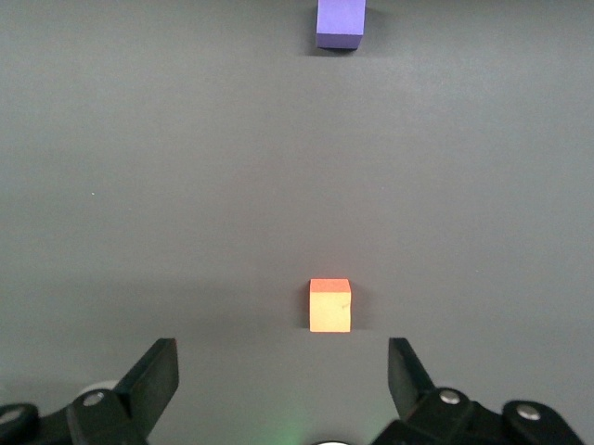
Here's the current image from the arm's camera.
Let me know the depth of the purple block located at (x=341, y=22). [cm] Round it. Reply in plain English.
Roughly 47 cm.
I'd like the distance from the camera to the spot at (x=337, y=373). [cm] Round it. Reply in plain English.
Around 61 cm.
Camera-to-orange block located at (x=329, y=305) range, in cm? Round it. Reply in plain English.
Approximately 53 cm.
Taking depth into account, what's the distance between the orange block located at (x=329, y=305) and the purple block located at (x=341, y=22), in cm? Round it. Reply in plain English.
Roughly 39 cm in a straight line.
Estimate the distance from the camera to the spot at (x=439, y=223). [cm] Round it. Reply in plain English.
The camera is 56 cm from the spot at (x=439, y=223).
Work out how far the spot at (x=50, y=121) is from the camera's viewpoint. [cm] Round it. Reply in plain English.
Close to 56 cm.
Estimate the camera's range to the spot at (x=488, y=245). [cm] Round it. Reply in plain English.
Somewhere near 56 cm.
Give the depth of the spot at (x=267, y=89) relative to the camera. [cm] Round it. Reply in plain English.
Looks like 54 cm.
